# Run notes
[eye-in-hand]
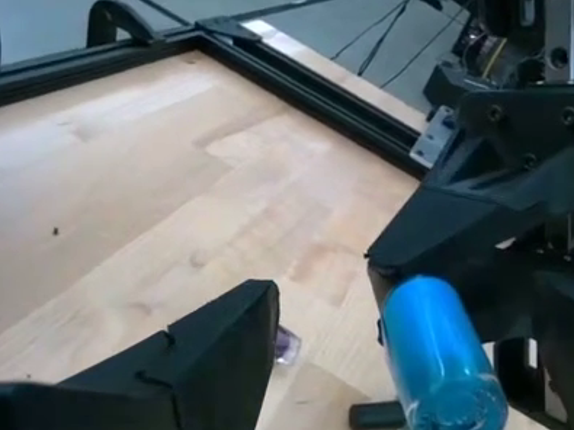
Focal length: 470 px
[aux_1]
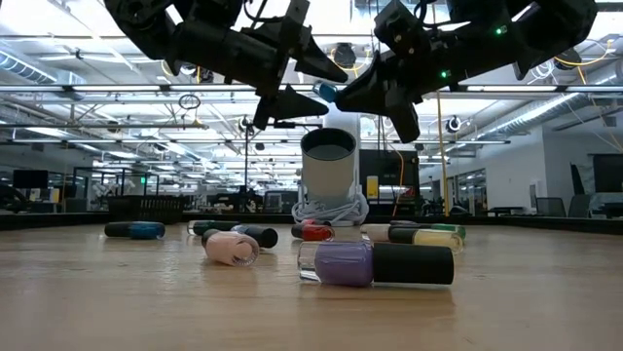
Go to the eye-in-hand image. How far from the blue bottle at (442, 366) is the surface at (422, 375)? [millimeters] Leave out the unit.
4

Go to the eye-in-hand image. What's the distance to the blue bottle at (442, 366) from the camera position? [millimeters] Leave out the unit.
79

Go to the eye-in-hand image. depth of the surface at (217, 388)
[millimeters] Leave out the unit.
73

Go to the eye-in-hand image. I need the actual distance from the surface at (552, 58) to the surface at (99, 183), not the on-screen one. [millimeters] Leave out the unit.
315

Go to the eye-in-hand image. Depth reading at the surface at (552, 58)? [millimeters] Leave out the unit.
131

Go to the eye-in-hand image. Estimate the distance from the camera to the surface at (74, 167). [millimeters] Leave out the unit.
367

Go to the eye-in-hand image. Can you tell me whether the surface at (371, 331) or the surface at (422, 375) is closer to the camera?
surface at (422, 375)

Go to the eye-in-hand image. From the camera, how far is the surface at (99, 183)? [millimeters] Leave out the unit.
362

